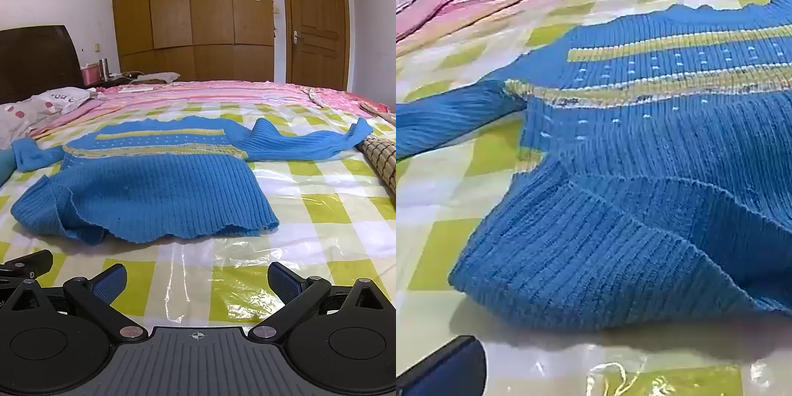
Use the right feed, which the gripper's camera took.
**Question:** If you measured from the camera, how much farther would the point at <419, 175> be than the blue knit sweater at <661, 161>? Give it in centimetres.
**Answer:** 13.0 cm

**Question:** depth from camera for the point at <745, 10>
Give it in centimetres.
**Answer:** 47.6 cm

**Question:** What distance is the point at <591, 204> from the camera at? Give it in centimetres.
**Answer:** 25.3 cm

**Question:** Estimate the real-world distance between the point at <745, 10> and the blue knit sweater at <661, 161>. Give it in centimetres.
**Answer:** 28.9 cm

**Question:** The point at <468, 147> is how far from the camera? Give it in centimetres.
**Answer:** 40.0 cm

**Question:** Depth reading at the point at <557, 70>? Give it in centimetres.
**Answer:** 44.3 cm

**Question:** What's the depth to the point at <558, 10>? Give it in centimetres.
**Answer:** 66.8 cm

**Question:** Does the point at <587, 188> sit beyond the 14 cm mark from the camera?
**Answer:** yes

